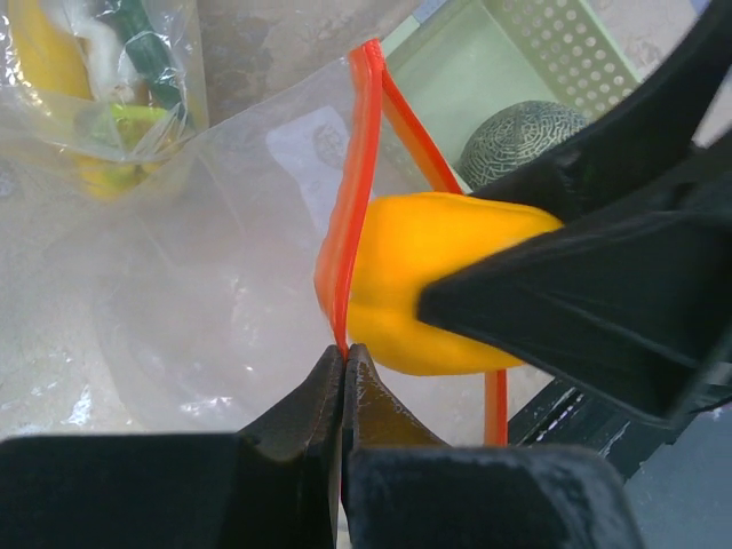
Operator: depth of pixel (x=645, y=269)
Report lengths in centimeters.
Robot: 11.1 centimeters.
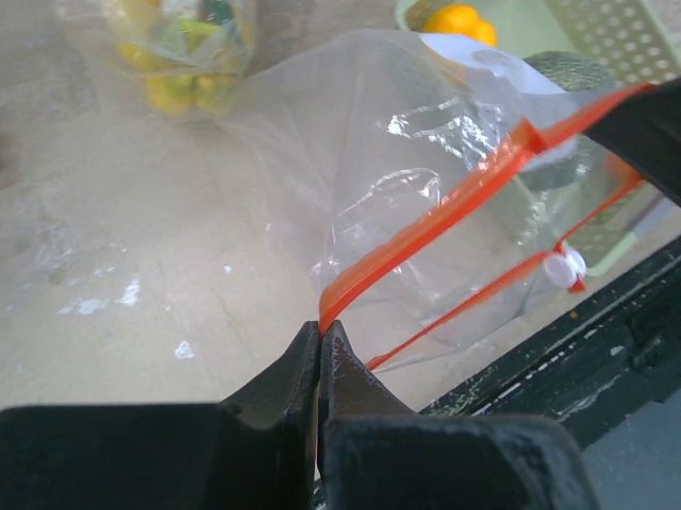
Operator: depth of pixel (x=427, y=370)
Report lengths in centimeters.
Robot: 43.1 centimeters.
